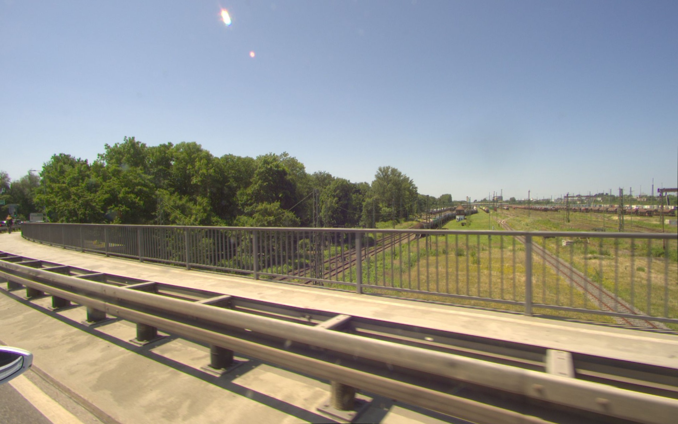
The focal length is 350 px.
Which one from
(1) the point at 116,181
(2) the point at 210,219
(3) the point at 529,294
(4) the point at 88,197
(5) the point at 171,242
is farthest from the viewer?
(2) the point at 210,219

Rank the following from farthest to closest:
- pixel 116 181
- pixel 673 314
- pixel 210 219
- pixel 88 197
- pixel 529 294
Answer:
1. pixel 210 219
2. pixel 116 181
3. pixel 88 197
4. pixel 529 294
5. pixel 673 314

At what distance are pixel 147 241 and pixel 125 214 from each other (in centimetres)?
4732

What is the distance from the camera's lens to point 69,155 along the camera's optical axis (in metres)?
64.6

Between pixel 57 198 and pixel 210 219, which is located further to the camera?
pixel 210 219

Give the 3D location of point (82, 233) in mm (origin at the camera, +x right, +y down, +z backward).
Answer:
(-9179, 509, -12384)

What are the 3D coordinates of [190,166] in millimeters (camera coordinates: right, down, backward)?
(-29678, -10028, -69262)

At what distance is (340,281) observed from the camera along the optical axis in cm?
4433

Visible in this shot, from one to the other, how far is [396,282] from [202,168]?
158ft

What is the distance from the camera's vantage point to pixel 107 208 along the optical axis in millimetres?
48984

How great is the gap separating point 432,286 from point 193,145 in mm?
57697

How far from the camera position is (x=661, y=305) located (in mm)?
32131

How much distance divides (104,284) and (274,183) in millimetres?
73809

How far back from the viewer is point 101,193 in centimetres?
4922

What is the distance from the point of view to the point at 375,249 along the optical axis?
525 cm

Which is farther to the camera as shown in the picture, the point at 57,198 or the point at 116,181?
the point at 116,181

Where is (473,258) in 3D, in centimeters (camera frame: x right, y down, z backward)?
(2123, 616, -5511)

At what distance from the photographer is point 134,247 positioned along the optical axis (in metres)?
9.78

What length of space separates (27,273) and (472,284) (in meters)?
43.1

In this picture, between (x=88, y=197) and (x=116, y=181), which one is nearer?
(x=88, y=197)

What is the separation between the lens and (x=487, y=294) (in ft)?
123

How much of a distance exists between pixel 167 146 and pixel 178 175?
887 cm

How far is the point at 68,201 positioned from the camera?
44.7 m
